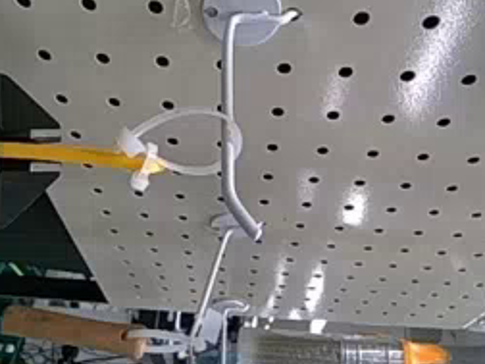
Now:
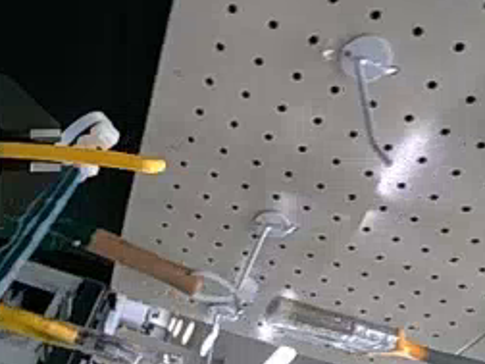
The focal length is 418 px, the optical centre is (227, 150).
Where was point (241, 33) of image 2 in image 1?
[58, 29]
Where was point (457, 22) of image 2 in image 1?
out of view
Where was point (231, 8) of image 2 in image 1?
[23, 0]
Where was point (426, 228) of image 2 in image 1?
[424, 191]
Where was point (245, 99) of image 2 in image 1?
[116, 106]
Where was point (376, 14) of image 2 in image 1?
out of view
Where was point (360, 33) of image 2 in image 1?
out of view
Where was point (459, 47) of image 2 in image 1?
out of view
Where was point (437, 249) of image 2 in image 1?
[449, 209]
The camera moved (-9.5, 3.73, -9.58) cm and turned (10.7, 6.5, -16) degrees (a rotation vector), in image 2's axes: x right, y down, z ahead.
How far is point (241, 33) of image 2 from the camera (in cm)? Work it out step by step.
In image 1: (58, 29)
Lens distortion: small
With the camera's turn undone = (58, 29) rotated by (-10.7, -6.5, 16) degrees = (40, 58)
Parallax in x = 40 - 241 = -201 px
Pixels from centre = 40 - 227 = -187 px
Depth = (focal length * move right - pixels from centre * move ahead) / parallax = (418 * (-9.5) - (-187) * (-9.58)) / (-201) = (-3971 - 1791.46) / (-201) = -5762.46 / (-201) = 28.7 cm
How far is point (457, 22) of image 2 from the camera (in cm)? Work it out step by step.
In image 1: out of view, so can't triangulate
Estimated depth: about 25.6 cm
